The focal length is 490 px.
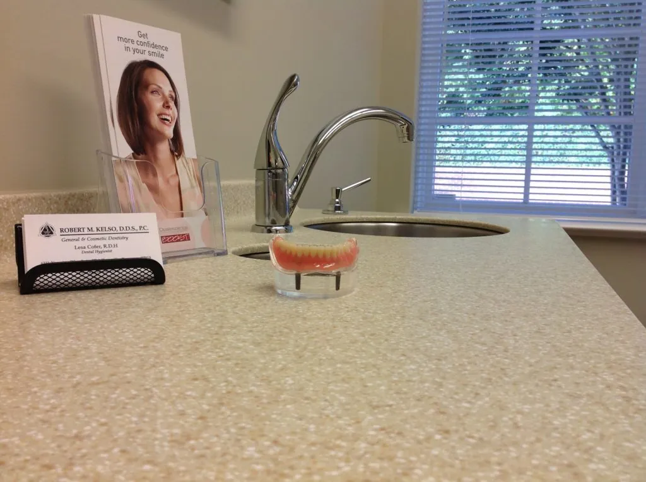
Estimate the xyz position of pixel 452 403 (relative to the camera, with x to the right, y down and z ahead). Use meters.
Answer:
(0.07, 0.08, 0.25)

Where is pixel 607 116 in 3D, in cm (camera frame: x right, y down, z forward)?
(129, -56, 222)

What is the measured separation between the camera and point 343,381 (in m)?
0.28

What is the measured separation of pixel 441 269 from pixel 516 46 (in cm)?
208

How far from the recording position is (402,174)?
2.29m

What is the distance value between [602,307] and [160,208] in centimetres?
52

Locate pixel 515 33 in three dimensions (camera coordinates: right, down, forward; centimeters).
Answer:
(89, -96, 227)

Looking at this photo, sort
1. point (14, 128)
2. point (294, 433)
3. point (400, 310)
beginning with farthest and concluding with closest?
point (14, 128) → point (400, 310) → point (294, 433)

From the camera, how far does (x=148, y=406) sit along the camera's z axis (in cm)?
25

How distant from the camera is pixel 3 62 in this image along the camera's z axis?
0.58 m

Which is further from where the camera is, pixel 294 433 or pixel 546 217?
pixel 546 217

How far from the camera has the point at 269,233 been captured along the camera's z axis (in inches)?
35.0

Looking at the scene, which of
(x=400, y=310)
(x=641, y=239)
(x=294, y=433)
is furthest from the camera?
(x=641, y=239)

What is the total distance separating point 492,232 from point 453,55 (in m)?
1.47

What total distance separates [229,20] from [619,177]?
6.45ft

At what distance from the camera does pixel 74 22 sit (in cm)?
67

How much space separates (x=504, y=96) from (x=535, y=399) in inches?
91.6

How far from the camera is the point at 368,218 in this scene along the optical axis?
129 cm

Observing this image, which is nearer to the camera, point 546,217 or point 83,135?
point 83,135

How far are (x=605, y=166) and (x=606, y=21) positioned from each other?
2.08 feet

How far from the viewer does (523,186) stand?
7.72 ft

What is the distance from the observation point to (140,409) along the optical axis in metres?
0.24

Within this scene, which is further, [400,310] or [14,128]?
[14,128]
